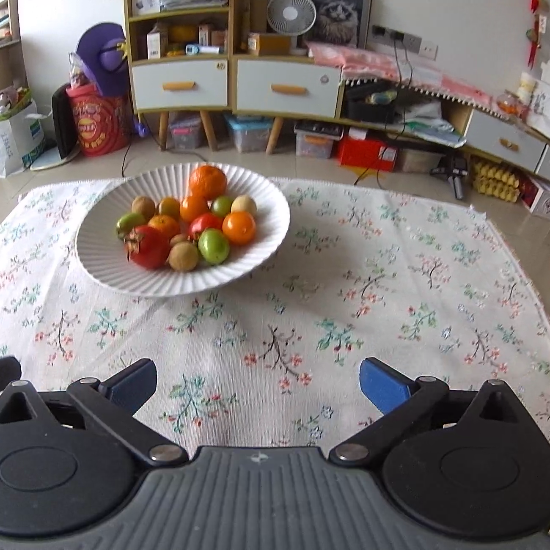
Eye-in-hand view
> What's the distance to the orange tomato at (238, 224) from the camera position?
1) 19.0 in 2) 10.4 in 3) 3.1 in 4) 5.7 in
2
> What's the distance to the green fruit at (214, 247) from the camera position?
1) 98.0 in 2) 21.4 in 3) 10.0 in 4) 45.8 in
3
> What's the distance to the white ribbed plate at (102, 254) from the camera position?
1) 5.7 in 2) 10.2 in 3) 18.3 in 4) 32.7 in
2
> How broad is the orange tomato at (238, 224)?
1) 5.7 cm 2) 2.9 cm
2
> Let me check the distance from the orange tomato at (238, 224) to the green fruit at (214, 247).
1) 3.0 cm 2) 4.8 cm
1
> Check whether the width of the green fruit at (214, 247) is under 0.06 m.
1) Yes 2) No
1
